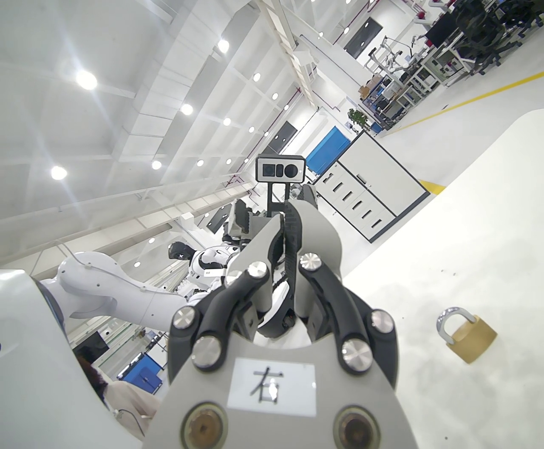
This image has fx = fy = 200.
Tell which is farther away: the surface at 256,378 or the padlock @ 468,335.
The padlock @ 468,335

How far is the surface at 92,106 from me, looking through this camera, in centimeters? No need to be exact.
294 cm

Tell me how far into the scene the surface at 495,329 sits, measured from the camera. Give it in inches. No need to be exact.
7 in

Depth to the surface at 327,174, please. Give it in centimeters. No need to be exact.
216 cm

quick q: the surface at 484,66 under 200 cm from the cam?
Nope

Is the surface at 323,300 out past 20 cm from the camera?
Nope

